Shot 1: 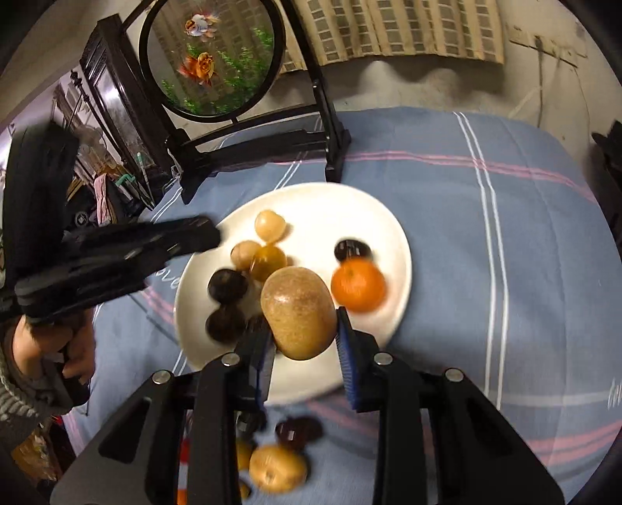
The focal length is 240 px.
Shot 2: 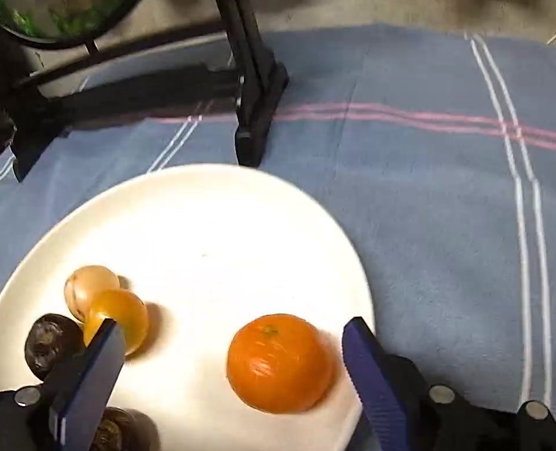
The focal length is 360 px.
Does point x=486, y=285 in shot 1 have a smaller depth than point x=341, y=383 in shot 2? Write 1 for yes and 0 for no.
0

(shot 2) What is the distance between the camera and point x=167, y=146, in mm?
347 mm

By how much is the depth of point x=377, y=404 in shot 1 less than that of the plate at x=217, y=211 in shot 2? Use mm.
177 mm

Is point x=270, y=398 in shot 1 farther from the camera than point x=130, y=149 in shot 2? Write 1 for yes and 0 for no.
0

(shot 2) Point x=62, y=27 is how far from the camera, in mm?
292 mm

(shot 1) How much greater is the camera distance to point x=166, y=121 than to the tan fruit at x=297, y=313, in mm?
294 mm

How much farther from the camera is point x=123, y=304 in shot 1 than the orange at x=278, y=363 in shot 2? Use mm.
188 mm

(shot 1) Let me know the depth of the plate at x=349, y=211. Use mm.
265 mm

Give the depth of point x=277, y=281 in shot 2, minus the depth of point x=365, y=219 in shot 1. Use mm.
-45 mm

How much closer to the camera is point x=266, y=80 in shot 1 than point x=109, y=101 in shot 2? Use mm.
72 mm

